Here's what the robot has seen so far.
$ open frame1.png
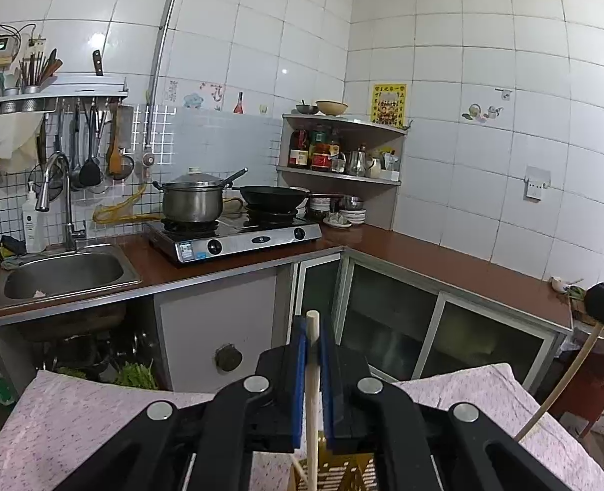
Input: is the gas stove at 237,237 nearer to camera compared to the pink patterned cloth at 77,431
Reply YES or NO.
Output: NO.
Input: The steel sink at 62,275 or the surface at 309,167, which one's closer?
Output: I'd say the steel sink at 62,275.
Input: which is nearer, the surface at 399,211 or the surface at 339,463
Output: The surface at 339,463, it seems.
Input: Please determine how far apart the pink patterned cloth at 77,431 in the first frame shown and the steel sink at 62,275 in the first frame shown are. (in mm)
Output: Around 692 millimeters, point to point.
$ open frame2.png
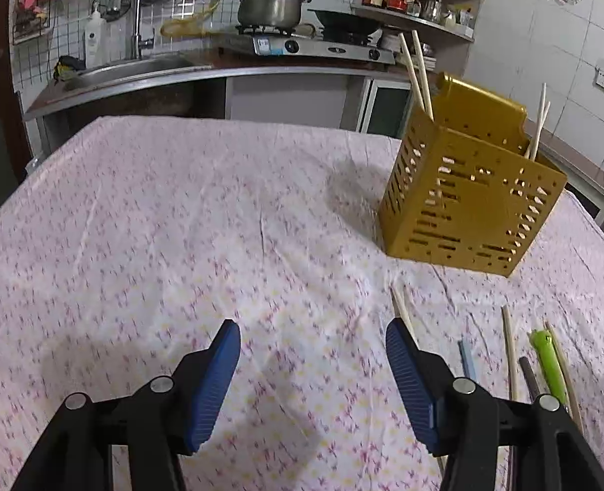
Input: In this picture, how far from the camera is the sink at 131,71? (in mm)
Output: Around 794 millimeters.
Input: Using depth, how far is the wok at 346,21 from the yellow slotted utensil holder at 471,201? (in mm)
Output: Straight line: 1264 millimeters.
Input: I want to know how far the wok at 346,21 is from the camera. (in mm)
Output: About 1076 millimeters.
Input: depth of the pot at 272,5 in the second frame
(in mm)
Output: I'd estimate 878 millimeters.
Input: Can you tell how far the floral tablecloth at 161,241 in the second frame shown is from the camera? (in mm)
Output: 248 millimeters from the camera.
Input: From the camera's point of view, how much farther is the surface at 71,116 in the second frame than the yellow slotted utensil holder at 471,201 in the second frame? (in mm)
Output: I'd say 410 millimeters.
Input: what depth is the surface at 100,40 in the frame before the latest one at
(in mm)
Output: Depth: 897 millimeters.
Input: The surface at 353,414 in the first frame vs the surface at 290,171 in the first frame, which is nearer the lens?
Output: The surface at 353,414 in the first frame.
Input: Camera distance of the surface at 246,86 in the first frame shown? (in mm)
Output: 1513 millimeters, roughly.
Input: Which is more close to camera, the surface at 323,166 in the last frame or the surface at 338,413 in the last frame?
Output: It's the surface at 338,413 in the last frame.
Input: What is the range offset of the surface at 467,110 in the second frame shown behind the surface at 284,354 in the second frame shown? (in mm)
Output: The surface at 467,110 in the second frame shown is 57 millimeters farther back.
